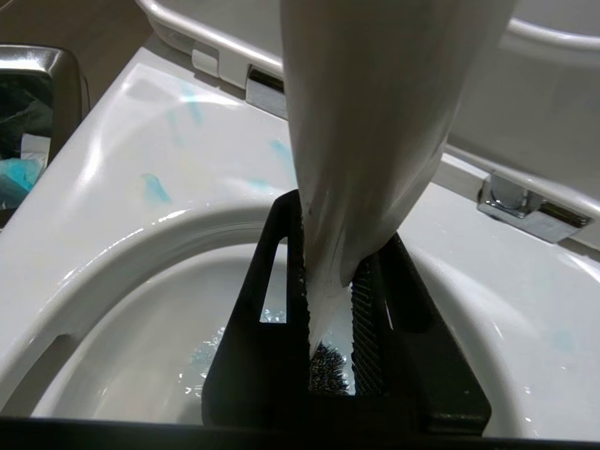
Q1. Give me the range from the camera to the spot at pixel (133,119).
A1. Approximately 25.7 cm

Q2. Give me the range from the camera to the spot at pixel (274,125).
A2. Approximately 27.2 cm

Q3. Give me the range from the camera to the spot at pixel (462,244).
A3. Approximately 25.9 cm

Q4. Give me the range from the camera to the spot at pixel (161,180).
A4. Approximately 24.4 cm

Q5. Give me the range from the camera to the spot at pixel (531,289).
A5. Approximately 25.4 cm

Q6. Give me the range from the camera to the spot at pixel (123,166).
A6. Approximately 24.4 cm

